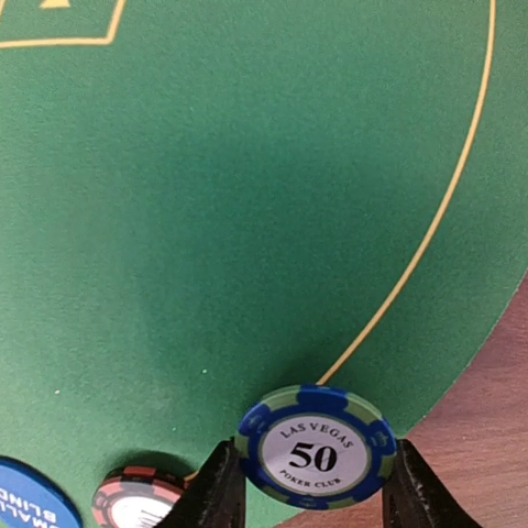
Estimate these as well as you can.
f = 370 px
- To get my fingers lined up with the blue button seen at (x=26, y=501), which way and how far do I move sideways?
(A) left: 11 cm
(B) right: 11 cm
- A
- how about the blue button seen at (x=26, y=501), up or down from the tool axis in the gripper cam?
(A) down
(B) up
- A
- how much left or right till im lined up with the red chip seen at (x=140, y=501)
(A) right: 5 cm
(B) left: 5 cm
- B
